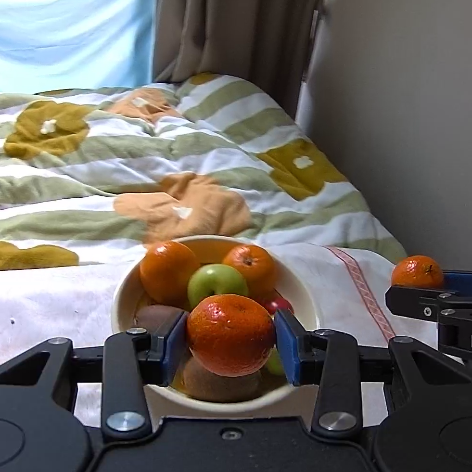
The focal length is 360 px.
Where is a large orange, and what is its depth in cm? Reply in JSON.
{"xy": [230, 331], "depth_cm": 12.6}
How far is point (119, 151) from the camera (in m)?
0.808
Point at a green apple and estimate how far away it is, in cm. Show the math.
Location: (214, 279)
Edges: (187, 289), (243, 277)
Apparent span = √((243 − 187)² + (289 − 277)²) = 57 px
True span ≈ 5.0 cm
Distance = focal length × true span ÷ apparent span = 360 × 5.0 ÷ 57 = 31.6 cm
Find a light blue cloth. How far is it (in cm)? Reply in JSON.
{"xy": [45, 19], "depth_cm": 108.5}
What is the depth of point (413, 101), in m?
0.876
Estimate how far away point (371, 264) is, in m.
0.446
